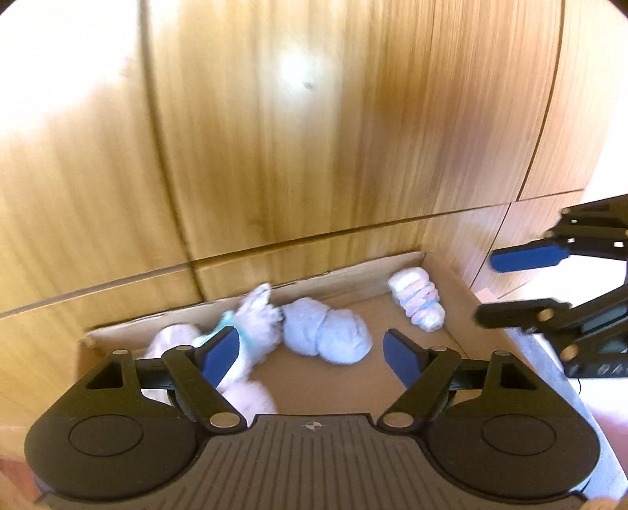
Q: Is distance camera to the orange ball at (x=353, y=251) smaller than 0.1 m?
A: Not in view.
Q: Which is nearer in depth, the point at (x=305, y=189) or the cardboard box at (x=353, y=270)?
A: The point at (x=305, y=189).
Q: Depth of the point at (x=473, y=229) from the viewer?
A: Around 0.31 m.
